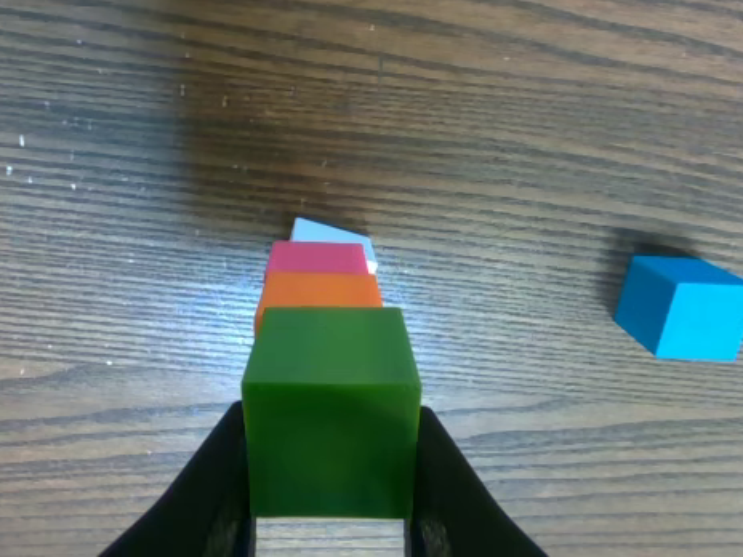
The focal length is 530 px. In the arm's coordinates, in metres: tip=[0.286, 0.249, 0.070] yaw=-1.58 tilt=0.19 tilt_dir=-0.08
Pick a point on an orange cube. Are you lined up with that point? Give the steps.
Orange cube: pixel (319, 293)
Where the gripper would land: (325, 435)
Gap right in the image ≈ -0.002 m
Gap up in the image ≈ 0.021 m
Image right, in the arm's axes = (cos(yaw), sin(yaw)) = (cos(-1.58), sin(-1.58)) = (-0.009, -1.000)
Image up, in the arm's axes = (-sin(yaw), cos(yaw)) = (1.000, -0.009)
Move = gap right × image right + gap up × image up = -0.002 × (-0.009, -1.000) + 0.021 × (1.000, -0.009) = (0.021, 0.002) m
Goal = tip + move = (0.286, 0.249) + (0.021, 0.002) = (0.307, 0.251) m
Length of the move = √(0.021² + 0.002²) = 0.021 m
Lined up (within 0.02 m)? 0.021 ≥ 0.02, so no
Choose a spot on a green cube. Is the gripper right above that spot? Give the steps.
Green cube: pixel (330, 413)
Where the gripper would land: (325, 435)
Gap right in the image ≈ 0.000 m
Gap up in the image ≈ 0.017 m
Image right, in the arm's axes = (cos(yaw), sin(yaw)) = (cos(-1.58), sin(-1.58)) = (-0.009, -1.000)
Image up, in the arm's axes = (-sin(yaw), cos(yaw)) = (1.000, -0.009)
Move = gap right × image right + gap up × image up = 0.000 × (-0.009, -1.000) + 0.017 × (1.000, -0.009) = (0.017, 0.000) m
Goal = tip + move = (0.286, 0.249) + (0.017, 0.000) = (0.303, 0.249) m
Length of the move = √(0.017² + 0.000²) = 0.017 m
Lined up (within 0.02 m)? 0.017 < 0.02, so yes
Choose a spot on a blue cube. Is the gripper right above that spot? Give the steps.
Blue cube: pixel (682, 306)
Where the gripper would land: (325, 435)
Gap right in the image ≈ 0.108 m
Gap up in the image ≈ 0.004 m
Image right, in the arm's axes = (cos(yaw), sin(yaw)) = (cos(-1.58), sin(-1.58)) = (-0.009, -1.000)
Image up, in the arm's axes = (-sin(yaw), cos(yaw)) = (1.000, -0.009)
Move = gap right × image right + gap up × image up = 0.108 × (-0.009, -1.000) + 0.004 × (1.000, -0.009) = (0.003, -0.108) m
Goal = tip + move = (0.286, 0.249) + (0.003, -0.108) = (0.289, 0.141) m
Length of the move = √(0.003² + (-0.108)²) = 0.108 m
Lined up (within 0.02 m)? 0.108 ≥ 0.02, so no
